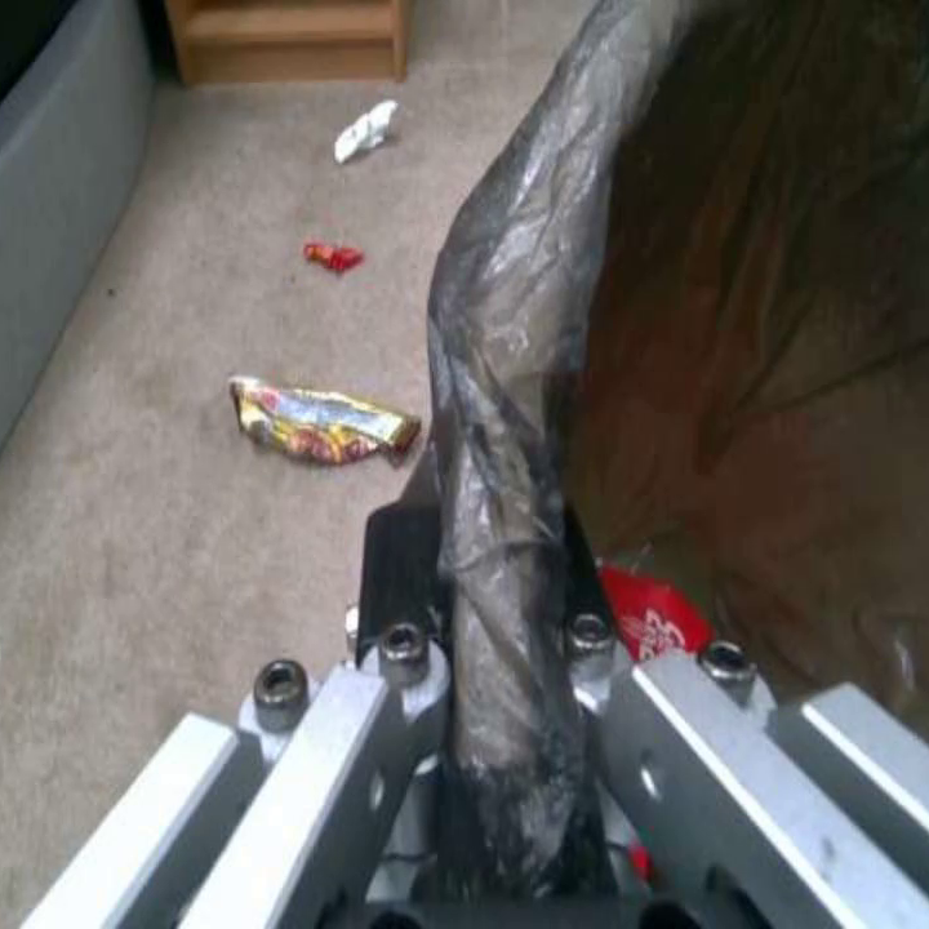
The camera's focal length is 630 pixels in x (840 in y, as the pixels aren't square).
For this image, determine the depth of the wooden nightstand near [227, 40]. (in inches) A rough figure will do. The camera sees the wooden nightstand near [227, 40] at a depth of 44 in.
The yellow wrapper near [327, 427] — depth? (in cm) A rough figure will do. The distance between the lens and the yellow wrapper near [327, 427] is 68 cm.
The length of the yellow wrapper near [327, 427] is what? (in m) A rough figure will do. Physically, the yellow wrapper near [327, 427] is about 0.19 m in length.
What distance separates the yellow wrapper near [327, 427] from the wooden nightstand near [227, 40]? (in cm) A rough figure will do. From the yellow wrapper near [327, 427] to the wooden nightstand near [227, 40] it is 74 cm.
